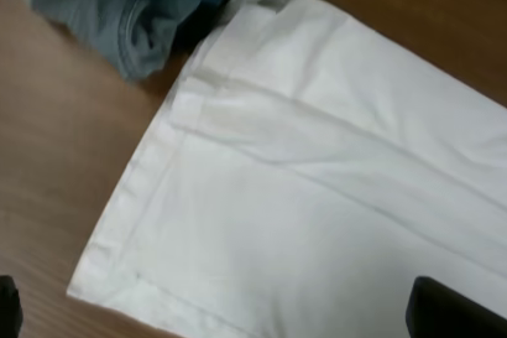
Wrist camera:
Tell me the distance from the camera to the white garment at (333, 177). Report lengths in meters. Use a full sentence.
The camera is separated from the white garment at (333, 177) by 0.35 metres.
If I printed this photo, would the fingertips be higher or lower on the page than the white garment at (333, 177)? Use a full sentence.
In the photo, the fingertips appear lower than the white garment at (333, 177).
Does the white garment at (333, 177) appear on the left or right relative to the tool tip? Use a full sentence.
The white garment at (333, 177) lies to the gripper's right.
